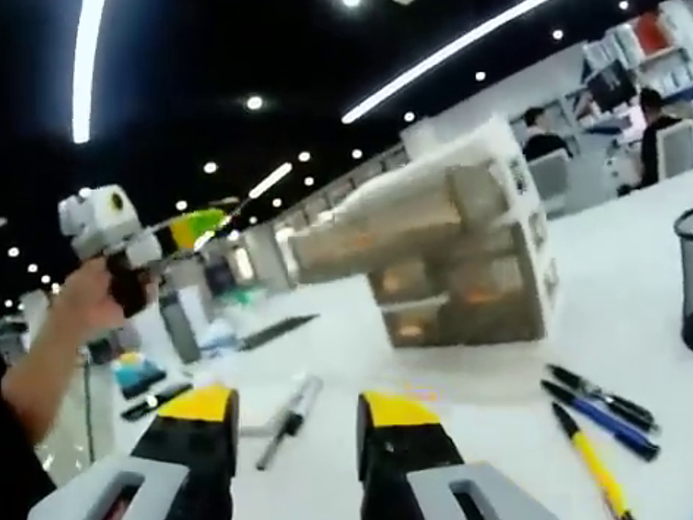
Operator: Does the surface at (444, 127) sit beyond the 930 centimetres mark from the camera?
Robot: No.
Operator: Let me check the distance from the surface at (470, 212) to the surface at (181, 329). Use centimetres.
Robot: 84.5
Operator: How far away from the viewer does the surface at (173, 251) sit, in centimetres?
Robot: 24.3
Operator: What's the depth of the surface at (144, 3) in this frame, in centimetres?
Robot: 120.4
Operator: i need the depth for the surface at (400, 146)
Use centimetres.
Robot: 578.0
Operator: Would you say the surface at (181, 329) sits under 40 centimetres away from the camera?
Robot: No.
